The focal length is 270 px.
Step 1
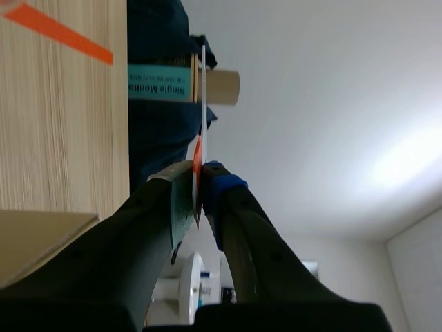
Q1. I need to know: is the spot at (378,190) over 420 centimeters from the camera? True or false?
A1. False

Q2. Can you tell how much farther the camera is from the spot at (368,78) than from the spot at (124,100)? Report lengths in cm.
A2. By about 59.7 centimeters.

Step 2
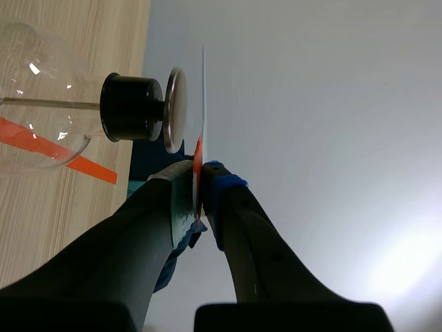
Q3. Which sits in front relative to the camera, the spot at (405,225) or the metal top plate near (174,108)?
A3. It's the metal top plate near (174,108).

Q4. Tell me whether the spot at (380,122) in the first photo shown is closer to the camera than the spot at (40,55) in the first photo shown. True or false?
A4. False

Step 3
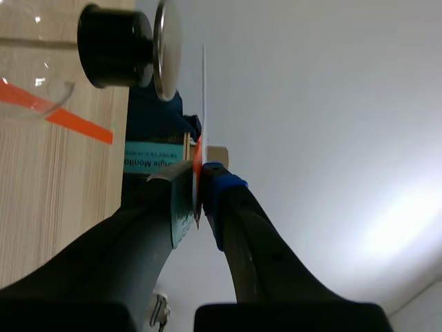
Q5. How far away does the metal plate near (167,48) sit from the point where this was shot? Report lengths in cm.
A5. Maybe 13.3 centimeters.

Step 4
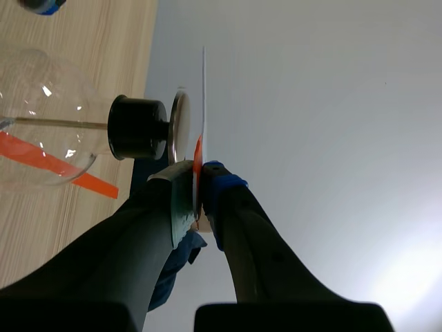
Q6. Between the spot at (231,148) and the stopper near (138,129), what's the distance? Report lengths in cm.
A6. Roughly 90.7 centimeters.

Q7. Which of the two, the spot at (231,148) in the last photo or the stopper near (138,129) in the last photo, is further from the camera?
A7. The spot at (231,148) in the last photo, by depth.

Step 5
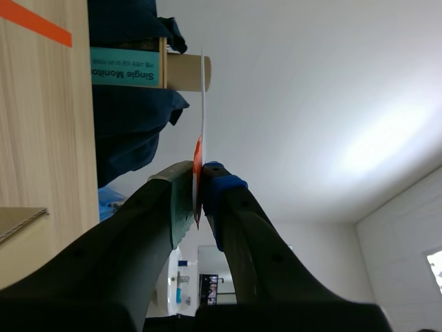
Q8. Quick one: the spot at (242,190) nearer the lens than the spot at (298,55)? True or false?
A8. True

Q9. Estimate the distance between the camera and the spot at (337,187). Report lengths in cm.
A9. Maybe 189.9 centimeters.

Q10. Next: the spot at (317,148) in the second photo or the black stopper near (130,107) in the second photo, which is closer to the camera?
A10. That's the black stopper near (130,107) in the second photo.

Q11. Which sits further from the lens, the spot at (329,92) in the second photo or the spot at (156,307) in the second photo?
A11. That would be the spot at (156,307) in the second photo.

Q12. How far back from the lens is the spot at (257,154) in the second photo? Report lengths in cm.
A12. I'd estimate 108.4 centimeters.

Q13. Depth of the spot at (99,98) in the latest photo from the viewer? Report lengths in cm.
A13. Roughly 47.9 centimeters.

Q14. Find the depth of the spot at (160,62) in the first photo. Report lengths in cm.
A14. About 52.5 centimeters.

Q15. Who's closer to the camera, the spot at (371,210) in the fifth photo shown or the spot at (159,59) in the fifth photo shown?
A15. It's the spot at (159,59) in the fifth photo shown.

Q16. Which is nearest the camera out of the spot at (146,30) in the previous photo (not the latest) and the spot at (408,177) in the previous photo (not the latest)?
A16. Looks like the spot at (146,30) in the previous photo (not the latest).

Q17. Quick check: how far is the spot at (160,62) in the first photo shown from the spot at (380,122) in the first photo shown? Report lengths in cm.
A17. ~108.5 centimeters

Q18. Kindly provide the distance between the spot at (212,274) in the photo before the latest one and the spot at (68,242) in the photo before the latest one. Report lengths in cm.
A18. Somewhere around 116.7 centimeters.

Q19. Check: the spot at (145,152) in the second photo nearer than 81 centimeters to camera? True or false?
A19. True

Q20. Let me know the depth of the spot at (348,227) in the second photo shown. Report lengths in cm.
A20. Maybe 126.3 centimeters.

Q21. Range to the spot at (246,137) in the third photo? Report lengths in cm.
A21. I'd estimate 112.0 centimeters.

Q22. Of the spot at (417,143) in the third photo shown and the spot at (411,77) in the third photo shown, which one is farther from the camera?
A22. The spot at (417,143) in the third photo shown.

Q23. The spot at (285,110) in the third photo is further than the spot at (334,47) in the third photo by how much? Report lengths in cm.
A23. About 14.4 centimeters further away.

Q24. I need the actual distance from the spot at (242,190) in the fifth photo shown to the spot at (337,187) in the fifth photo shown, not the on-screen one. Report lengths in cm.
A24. Just about 196.8 centimeters.

